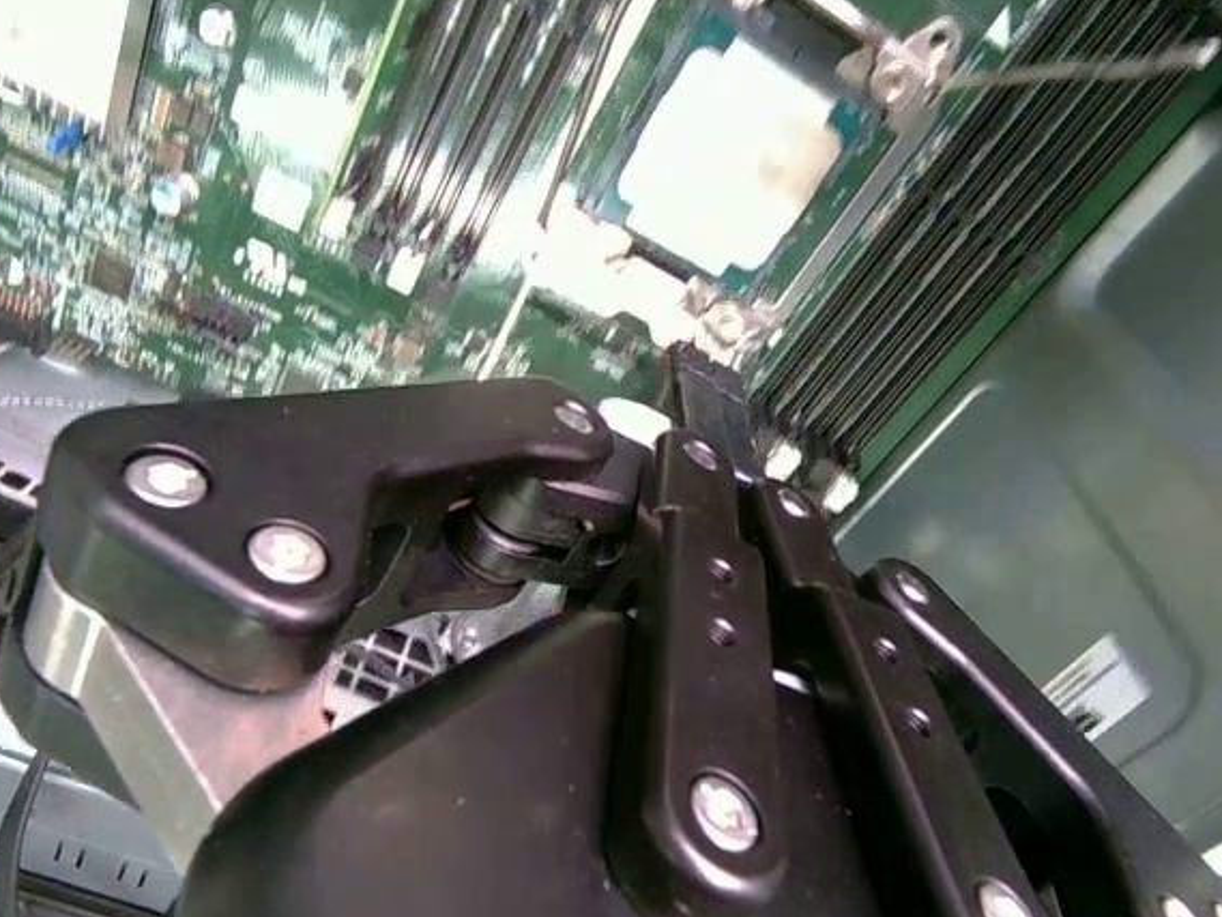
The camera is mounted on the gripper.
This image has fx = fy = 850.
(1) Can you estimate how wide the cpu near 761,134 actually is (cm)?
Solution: Looks like 4.3 cm.
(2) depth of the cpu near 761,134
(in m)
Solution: It's 0.200 m away.
